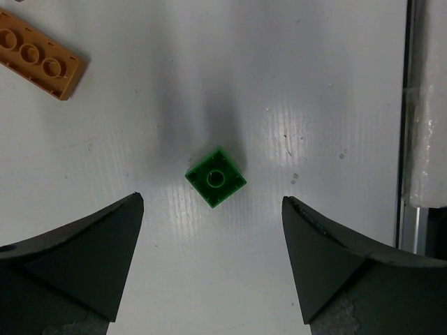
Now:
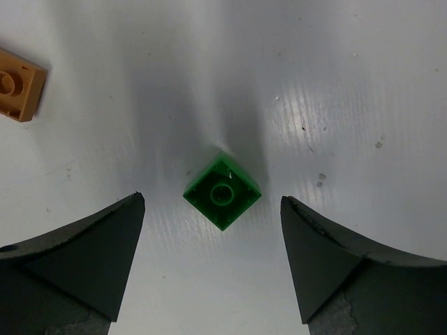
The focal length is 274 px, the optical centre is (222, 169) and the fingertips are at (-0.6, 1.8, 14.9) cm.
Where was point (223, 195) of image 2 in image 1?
[216, 179]
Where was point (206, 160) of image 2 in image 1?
[205, 150]
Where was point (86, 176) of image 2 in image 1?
[104, 152]
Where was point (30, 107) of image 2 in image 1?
[69, 90]
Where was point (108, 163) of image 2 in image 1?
[125, 144]
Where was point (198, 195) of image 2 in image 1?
[197, 177]
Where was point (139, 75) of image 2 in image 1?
[162, 76]
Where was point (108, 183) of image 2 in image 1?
[122, 160]
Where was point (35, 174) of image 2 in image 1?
[61, 145]
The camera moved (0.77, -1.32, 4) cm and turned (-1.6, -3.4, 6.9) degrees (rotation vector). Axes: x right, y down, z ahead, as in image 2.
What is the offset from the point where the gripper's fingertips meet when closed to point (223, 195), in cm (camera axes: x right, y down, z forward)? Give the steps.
Match in image 1: (216, 179)
Lens distortion: small
Corrected for the turn = (216, 179) rotated by (1.6, 3.4, -6.9) degrees = (233, 171)
Shift in y = 171 - 195 = -24 px
Pixels from centre = 171 - 169 = 2 px
Depth = (focal length * move down - pixels from centre * move ahead) / shift = (274 * (-1.32) - 2 * 4) / (-24) = (-361.68 - 8) / (-24) = -369.68 / (-24) = 15.4 cm
Right of the camera = (x - centre x) * depth / focal length = (223 - 222) * 15.4 / 274 = 0.1 cm
Down from the camera = (y - centre y) * depth / focal length = (195 - 169) * 15.4 / 274 = 1.5 cm
Offset = (right, down, depth) - fingertips = (0.1, 1.5, 15.4) - (-0.6, 1.8, 14.9) = (0.7, -0.3, 0.5) cm
Between the fingers? maybe
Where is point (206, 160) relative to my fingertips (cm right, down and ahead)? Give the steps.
Match in image 1: (205, 150)
Lens distortion: small
Corrected for the turn = (205, 150) rotated by (1.6, 3.4, -6.9) degrees = (219, 144)
Shift in y = 144 - 160 = -16 px
Pixels from centre = 144 - 169 = -25 px
Depth = (focal length * move down - pixels from centre * move ahead) / shift = (274 * (-1.32) - (-25) * 4) / (-16) = (-361.68 - (-100)) / (-16) = -261.68 / (-16) = 16.4 cm
Right of the camera = (x - centre x) * depth / focal length = (206 - 222) * 16.4 / 274 = -1.0 cm
Down from the camera = (y - centre y) * depth / focal length = (160 - 169) * 16.4 / 274 = -0.5 cm
Offset = (right, down, depth) - fingertips = (-1.0, -0.5, 16.4) - (-0.6, 1.8, 14.9) = (-0.4, -2.3, 1.5) cm
Between the fingers? no
